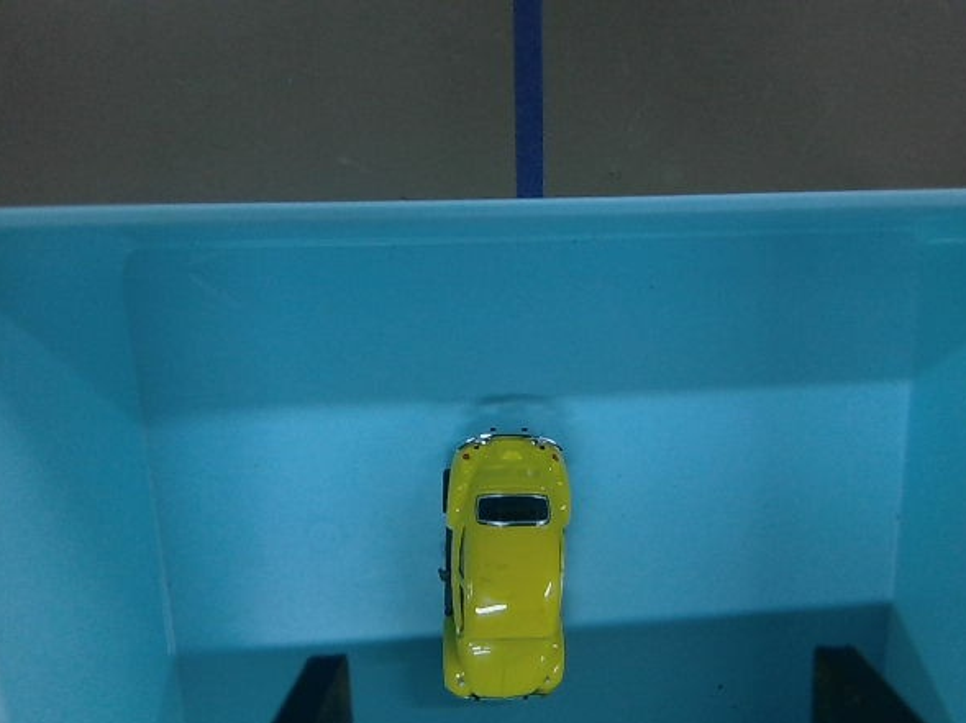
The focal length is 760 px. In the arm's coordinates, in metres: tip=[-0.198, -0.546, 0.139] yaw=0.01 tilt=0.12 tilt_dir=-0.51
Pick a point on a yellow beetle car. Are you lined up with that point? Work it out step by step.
Yellow beetle car: at (507, 492)
Where the gripper would land: (523, 508)
Gap right in the image ~ -0.005 m
Gap up in the image ~ 0.005 m
Image right, in the arm's axes = (cos(yaw), sin(yaw)) = (cos(0.01), sin(0.01)) = (1.000, 0.010)
Image up, in the arm's axes = (-sin(yaw), cos(yaw)) = (-0.010, 1.000)
Move = gap right * image right + gap up * image up = -0.005 * (1.000, 0.010) + 0.005 * (-0.010, 1.000) = (-0.005, 0.005) m
New position = tip + move = (-0.198, -0.546) + (-0.005, 0.005) = (-0.203, -0.541) m
Length of the move = sqrt((-0.005)**2 + 0.005**2) = 0.007 m
Lined up (within 0.02 m)? 0.007 < 0.02, so yes
